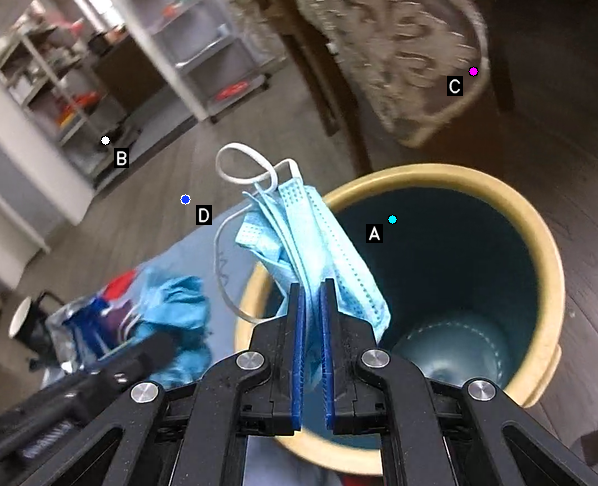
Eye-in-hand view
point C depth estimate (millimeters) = 199
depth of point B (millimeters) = 2030
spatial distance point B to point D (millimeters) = 1364
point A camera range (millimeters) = 335
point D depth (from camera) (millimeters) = 1195
